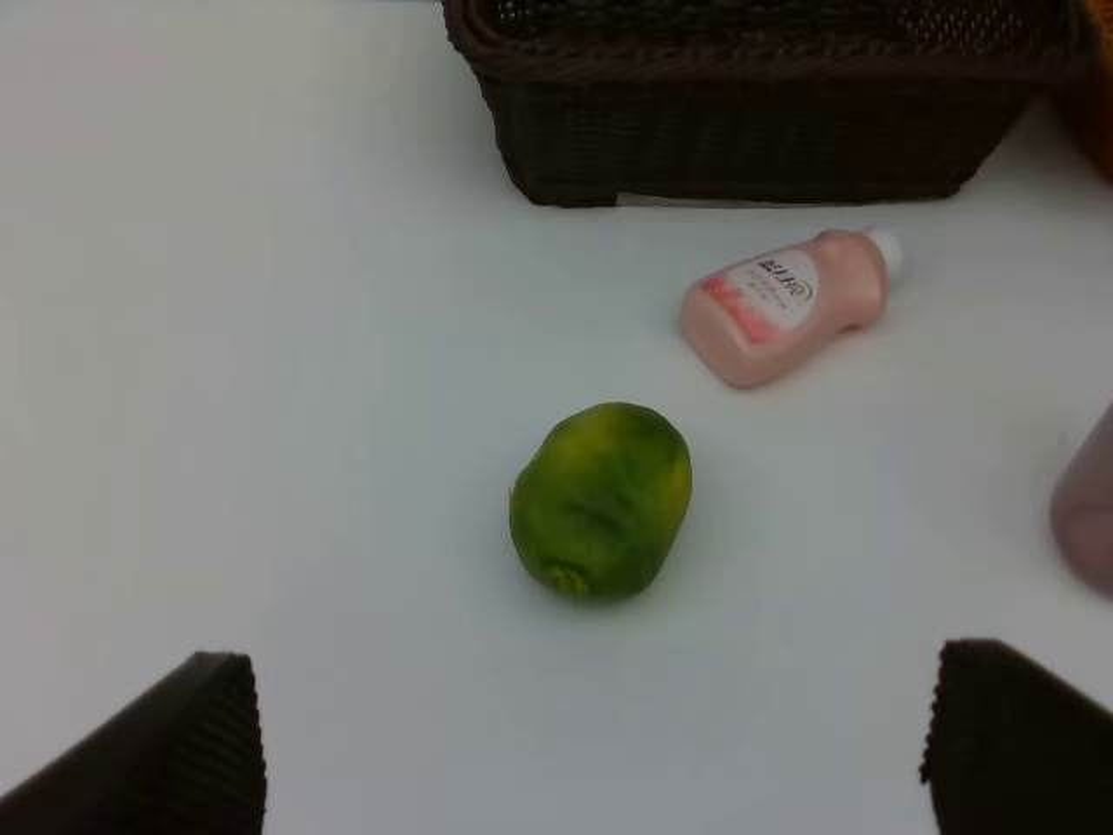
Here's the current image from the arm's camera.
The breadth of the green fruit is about 56 millimeters.
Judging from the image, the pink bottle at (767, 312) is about 102 millimeters long.
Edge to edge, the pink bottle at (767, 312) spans 45 millimeters.
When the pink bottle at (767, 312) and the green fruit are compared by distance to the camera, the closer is the green fruit.
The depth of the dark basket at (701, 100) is 445 millimeters.
